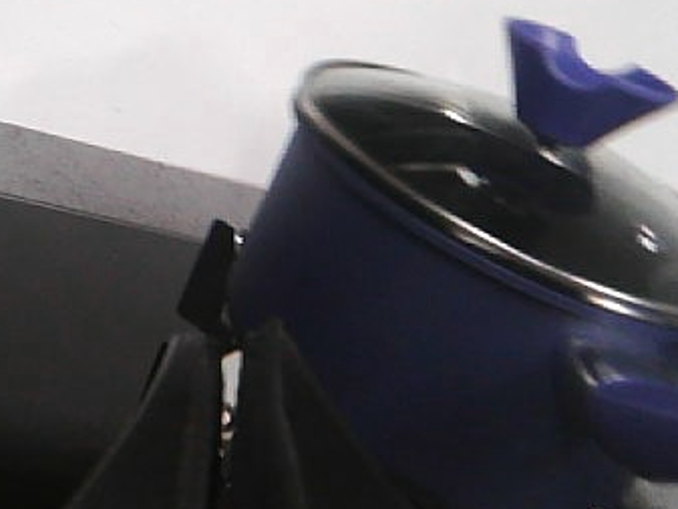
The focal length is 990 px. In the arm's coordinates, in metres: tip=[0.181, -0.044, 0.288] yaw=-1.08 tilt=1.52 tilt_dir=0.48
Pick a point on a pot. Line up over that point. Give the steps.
Pot: at (507, 306)
Going straight down, the gripper lands: below the picture
Error right in the picture: about 0.097 m
Error up in the picture: about 0.135 m
Picture right, in the arm's axes = (cos(yaw), sin(yaw)) = (cos(-1.08), sin(-1.08)) = (0.471, -0.882)
Picture up, in the arm's axes = (-sin(yaw), cos(yaw)) = (0.882, 0.471)
Move = error right * picture right + error up * picture up = 0.097 * (0.471, -0.882) + 0.135 * (0.882, 0.471) = (0.165, -0.022) m
New position = tip + move = (0.181, -0.044) + (0.165, -0.022) = (0.346, -0.066) m
Length of the move = sqrt(0.165^2 + (-0.022)^2) = 0.166 m
Already lined up (within 0.02 m)? 0.166 >= 0.02, so no
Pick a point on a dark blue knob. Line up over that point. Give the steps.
Dark blue knob: at (570, 103)
Going straight down, the gripper lands: below the picture
Error right in the picture: about 0.114 m
Error up in the picture: about 0.192 m
Picture right, in the arm's axes = (cos(yaw), sin(yaw)) = (cos(-1.08), sin(-1.08)) = (0.471, -0.882)
Picture up, in the arm's axes = (-sin(yaw), cos(yaw)) = (0.882, 0.471)
Move = error right * picture right + error up * picture up = 0.114 * (0.471, -0.882) + 0.192 * (0.882, 0.471) = (0.223, -0.010) m
New position = tip + move = (0.181, -0.044) + (0.223, -0.010) = (0.404, -0.054) m
Length of the move = sqrt(0.223^2 + (-0.010)^2) = 0.223 m
Already lined up (within 0.02 m)? 0.223 >= 0.02, so no
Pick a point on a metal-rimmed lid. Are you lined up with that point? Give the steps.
Metal-rimmed lid: at (576, 220)
Going straight down, the gripper lands: below the picture
Error right in the picture: about 0.125 m
Error up in the picture: about 0.175 m
Picture right, in the arm's axes = (cos(yaw), sin(yaw)) = (cos(-1.08), sin(-1.08)) = (0.471, -0.882)
Picture up, in the arm's axes = (-sin(yaw), cos(yaw)) = (0.882, 0.471)
Move = error right * picture right + error up * picture up = 0.125 * (0.471, -0.882) + 0.175 * (0.882, 0.471) = (0.213, -0.028) m
New position = tip + move = (0.181, -0.044) + (0.213, -0.028) = (0.394, -0.072) m
Length of the move = sqrt(0.213^2 + (-0.028)^2) = 0.215 m
Lined up (within 0.02 m)? 0.215 >= 0.02, so no
